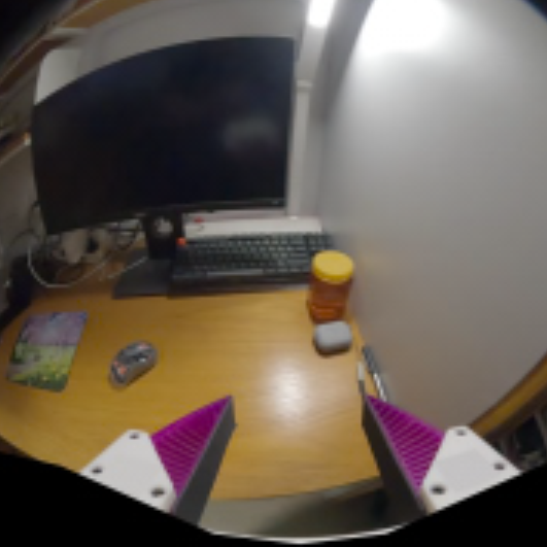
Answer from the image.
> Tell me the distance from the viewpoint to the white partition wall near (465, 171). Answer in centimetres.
20.6
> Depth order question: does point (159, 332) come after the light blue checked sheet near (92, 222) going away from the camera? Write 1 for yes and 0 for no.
Not found.
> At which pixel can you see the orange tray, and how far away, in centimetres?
No orange tray in view.
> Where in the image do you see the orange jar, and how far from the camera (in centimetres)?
(332, 285), 47.0 centimetres
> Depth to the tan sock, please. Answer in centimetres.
No tan sock in view.
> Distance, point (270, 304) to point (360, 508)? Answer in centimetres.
96.6
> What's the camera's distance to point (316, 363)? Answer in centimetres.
44.8
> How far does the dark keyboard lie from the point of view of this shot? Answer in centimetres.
58.3
